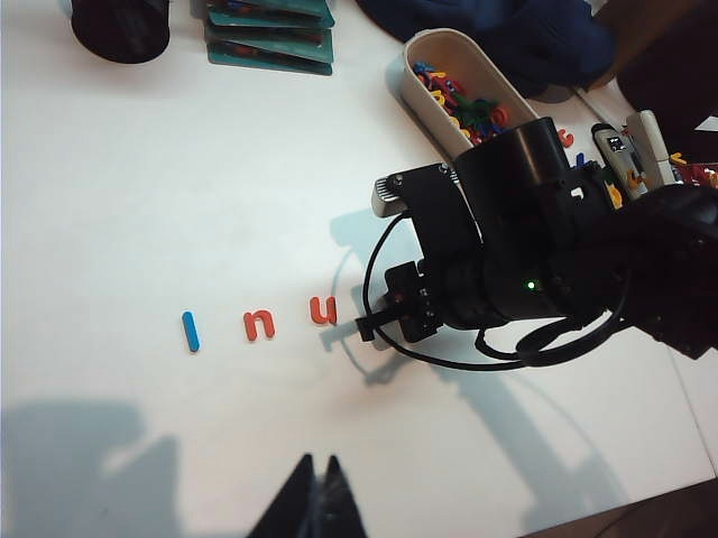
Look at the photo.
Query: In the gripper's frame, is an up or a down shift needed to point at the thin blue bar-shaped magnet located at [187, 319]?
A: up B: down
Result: B
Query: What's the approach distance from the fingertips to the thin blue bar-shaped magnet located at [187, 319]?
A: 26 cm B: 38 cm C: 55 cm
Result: A
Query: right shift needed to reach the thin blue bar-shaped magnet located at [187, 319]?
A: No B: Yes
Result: A
